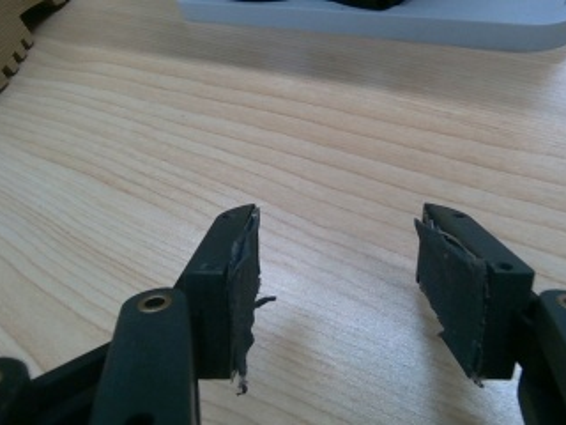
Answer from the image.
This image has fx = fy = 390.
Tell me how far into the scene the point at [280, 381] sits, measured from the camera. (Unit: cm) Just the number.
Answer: 10.9
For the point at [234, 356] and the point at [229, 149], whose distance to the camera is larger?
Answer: point at [229, 149]
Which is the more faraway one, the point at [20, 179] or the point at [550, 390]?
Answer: point at [20, 179]
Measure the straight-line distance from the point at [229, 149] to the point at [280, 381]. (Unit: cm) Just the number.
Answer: 10.1
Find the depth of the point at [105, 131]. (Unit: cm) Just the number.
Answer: 20.3
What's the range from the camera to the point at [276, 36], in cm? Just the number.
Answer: 21.8
